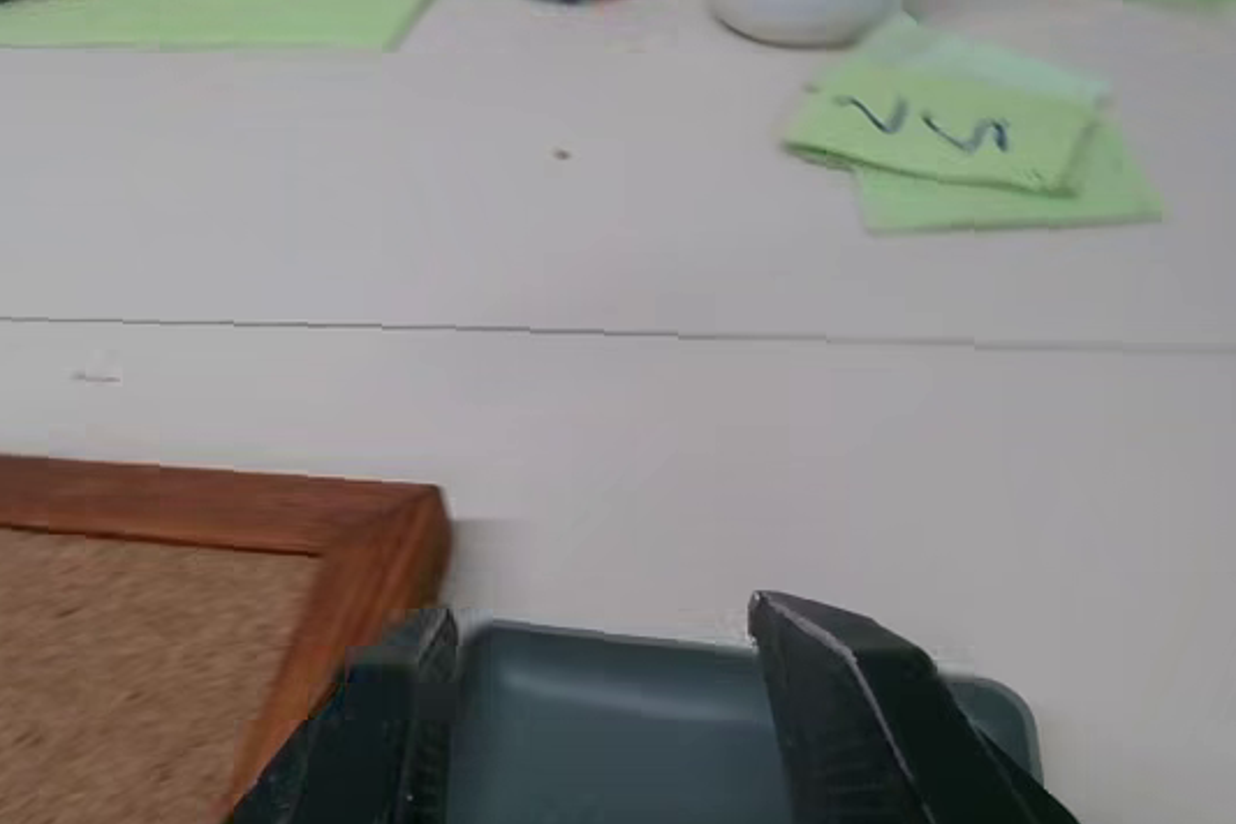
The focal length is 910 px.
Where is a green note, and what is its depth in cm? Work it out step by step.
Location: (964, 130)
Opposite edges: (803, 102), (1077, 153)
Size in the image = √((1077 − 803)² + (153 − 102)²) = 279 px
Actual size ≈ 8.2 cm
Distance from the camera = focal length × actual size ÷ size in the image = 910 × 8.2 ÷ 279 = 26.7 cm
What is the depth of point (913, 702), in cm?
7.1
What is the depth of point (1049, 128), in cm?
27.1
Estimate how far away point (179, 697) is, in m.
0.158
